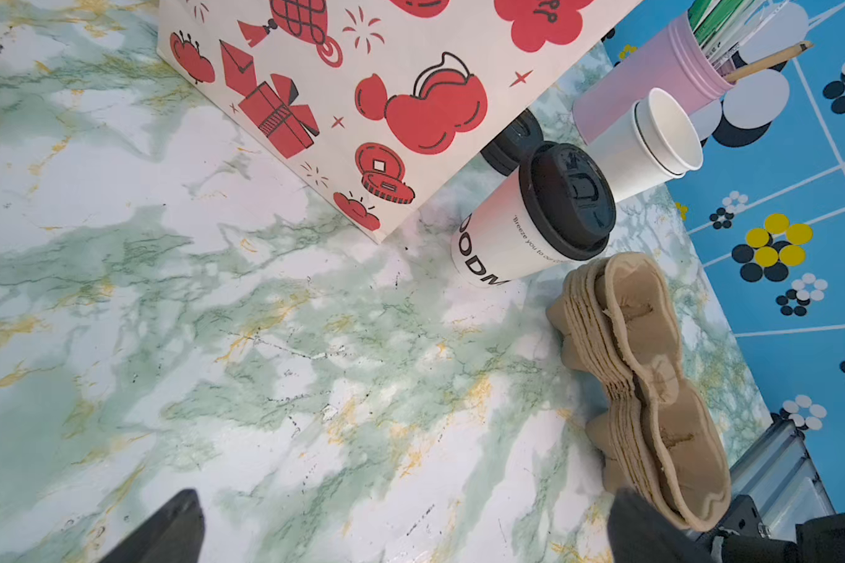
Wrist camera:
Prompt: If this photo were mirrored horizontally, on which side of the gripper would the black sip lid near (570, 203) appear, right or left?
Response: left

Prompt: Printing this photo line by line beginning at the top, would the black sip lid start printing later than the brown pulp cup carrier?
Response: no

